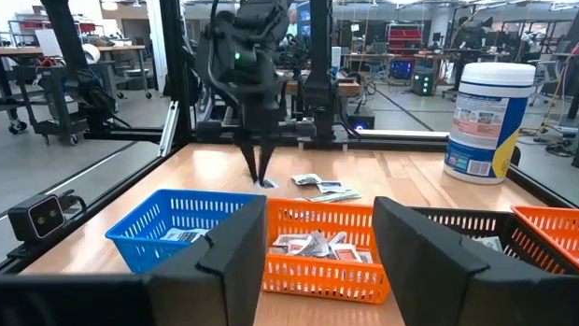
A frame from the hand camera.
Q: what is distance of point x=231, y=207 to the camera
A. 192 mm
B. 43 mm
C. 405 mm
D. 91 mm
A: C
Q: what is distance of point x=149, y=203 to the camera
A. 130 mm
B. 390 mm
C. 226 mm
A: B
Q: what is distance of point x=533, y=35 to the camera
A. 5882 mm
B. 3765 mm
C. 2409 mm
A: B
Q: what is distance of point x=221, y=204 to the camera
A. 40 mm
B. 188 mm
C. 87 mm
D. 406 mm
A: D
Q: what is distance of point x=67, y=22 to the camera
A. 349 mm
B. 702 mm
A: B
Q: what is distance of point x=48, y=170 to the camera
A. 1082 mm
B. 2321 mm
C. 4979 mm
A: B
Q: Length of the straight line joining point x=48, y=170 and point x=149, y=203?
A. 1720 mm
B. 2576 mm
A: B
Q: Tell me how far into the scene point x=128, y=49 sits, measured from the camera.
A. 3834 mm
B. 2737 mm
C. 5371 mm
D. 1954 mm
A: A
